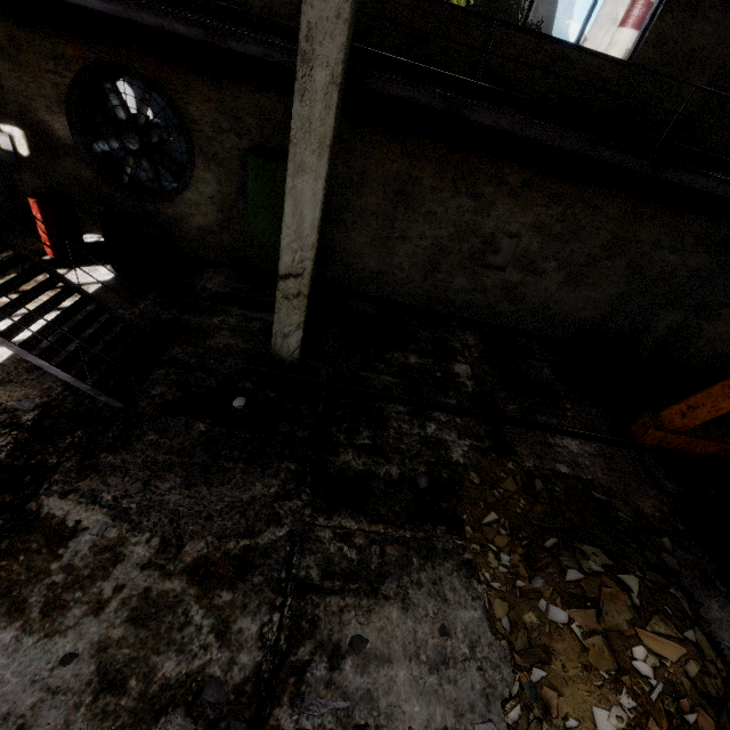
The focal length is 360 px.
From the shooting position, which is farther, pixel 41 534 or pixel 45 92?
pixel 45 92

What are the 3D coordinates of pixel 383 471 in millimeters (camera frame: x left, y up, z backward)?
(-252, -1430, -4895)

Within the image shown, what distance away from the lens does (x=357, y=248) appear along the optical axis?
7.88m

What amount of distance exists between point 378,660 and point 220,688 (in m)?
1.34

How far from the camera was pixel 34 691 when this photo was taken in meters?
2.70

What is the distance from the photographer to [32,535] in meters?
3.44

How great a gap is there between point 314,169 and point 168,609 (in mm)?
4705

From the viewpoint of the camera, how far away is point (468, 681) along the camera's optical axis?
335 cm

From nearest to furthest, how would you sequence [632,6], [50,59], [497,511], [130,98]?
[497,511] → [50,59] → [130,98] → [632,6]

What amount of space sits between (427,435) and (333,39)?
4.86 m

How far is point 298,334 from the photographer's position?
571cm

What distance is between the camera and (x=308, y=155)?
416cm

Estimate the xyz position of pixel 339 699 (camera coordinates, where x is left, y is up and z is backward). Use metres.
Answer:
(0.21, -2.80, -3.05)

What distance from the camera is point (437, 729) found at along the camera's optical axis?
120 inches

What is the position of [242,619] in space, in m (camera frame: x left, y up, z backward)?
(1.11, -2.31, -3.31)

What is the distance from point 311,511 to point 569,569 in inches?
115

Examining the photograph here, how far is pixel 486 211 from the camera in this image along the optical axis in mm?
7316

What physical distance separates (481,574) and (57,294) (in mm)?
6408

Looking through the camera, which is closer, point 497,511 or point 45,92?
point 497,511

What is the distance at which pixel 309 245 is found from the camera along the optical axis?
481cm

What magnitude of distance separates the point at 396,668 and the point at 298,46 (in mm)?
5944

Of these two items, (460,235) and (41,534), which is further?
(460,235)

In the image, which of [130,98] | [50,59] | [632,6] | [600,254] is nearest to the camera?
[50,59]
